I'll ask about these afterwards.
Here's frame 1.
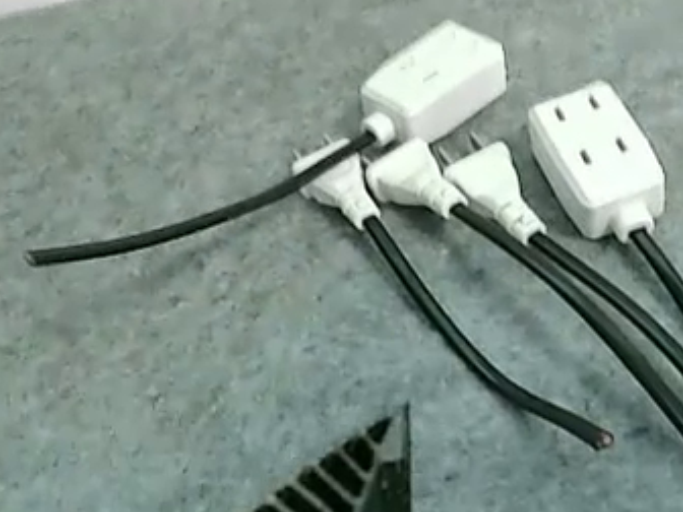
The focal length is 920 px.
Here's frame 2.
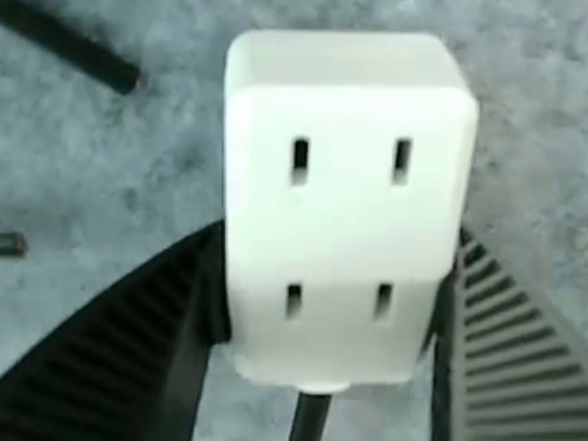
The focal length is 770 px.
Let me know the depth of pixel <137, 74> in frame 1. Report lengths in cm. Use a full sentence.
The distance between the lens and pixel <137, 74> in frame 1 is 40.3 centimetres.

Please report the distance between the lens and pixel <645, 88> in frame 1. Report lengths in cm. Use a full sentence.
The camera is separated from pixel <645, 88> in frame 1 by 31.9 centimetres.

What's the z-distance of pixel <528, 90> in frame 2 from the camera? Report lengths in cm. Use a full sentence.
The photo places pixel <528, 90> in frame 2 at a depth of 11.5 centimetres.

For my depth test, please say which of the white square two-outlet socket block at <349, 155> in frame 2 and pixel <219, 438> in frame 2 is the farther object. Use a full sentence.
When the white square two-outlet socket block at <349, 155> in frame 2 and pixel <219, 438> in frame 2 are compared by camera distance, the farther is pixel <219, 438> in frame 2.

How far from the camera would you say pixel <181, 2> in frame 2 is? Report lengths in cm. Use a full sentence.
Pixel <181, 2> in frame 2 lies at roughly 10.3 centimetres from the camera.

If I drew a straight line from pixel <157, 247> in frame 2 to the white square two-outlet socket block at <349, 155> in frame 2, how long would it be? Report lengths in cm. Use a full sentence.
The distance from pixel <157, 247> in frame 2 to the white square two-outlet socket block at <349, 155> in frame 2 is 4.1 centimetres.

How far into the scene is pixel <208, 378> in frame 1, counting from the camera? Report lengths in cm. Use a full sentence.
In camera coordinates, pixel <208, 378> in frame 1 has a depth of 28.4 centimetres.

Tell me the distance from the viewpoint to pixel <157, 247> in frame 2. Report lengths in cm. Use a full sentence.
Relative to the camera, pixel <157, 247> in frame 2 sits at a depth of 12.5 centimetres.

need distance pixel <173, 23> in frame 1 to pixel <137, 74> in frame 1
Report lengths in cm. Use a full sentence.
A straight line from pixel <173, 23> in frame 1 to pixel <137, 74> in frame 1 would be 3.5 centimetres long.

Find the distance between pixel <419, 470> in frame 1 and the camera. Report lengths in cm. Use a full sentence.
Pixel <419, 470> in frame 1 lies at roughly 24.5 centimetres from the camera.

